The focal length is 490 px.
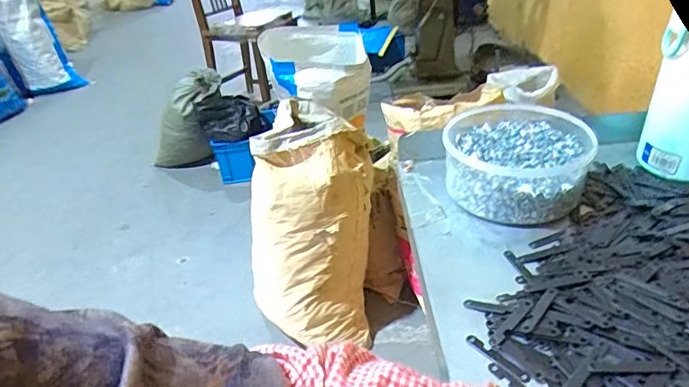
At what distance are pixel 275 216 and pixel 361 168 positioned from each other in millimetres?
259

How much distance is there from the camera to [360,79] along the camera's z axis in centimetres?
157.2

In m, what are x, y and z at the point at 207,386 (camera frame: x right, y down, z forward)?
(-0.064, 0.090, 0.227)

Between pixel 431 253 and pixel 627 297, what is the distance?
0.165 metres

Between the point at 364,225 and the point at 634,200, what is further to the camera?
the point at 364,225

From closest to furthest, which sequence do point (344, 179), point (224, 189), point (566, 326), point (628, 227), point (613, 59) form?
point (566, 326)
point (628, 227)
point (344, 179)
point (224, 189)
point (613, 59)

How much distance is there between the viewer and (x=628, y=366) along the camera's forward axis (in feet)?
1.078

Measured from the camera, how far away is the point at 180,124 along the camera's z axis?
7.264 ft

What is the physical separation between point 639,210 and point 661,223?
0.096ft

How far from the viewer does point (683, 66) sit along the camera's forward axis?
481 millimetres

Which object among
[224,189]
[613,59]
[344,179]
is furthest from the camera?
[613,59]

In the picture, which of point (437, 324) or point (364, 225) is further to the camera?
point (364, 225)

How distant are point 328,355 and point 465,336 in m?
0.144

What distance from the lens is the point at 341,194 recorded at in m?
1.236

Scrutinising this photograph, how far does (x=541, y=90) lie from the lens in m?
2.080

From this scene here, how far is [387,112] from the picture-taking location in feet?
4.431

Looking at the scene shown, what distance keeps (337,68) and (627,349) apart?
4.305 ft

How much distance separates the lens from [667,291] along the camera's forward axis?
0.373 metres

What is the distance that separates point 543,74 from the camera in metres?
2.144

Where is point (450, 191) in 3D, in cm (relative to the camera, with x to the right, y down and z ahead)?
(11.6, -0.2, 53.4)

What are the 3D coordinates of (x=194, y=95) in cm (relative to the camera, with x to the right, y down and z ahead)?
(-76.1, -50.1, 247.5)

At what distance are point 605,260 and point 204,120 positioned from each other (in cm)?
205.4
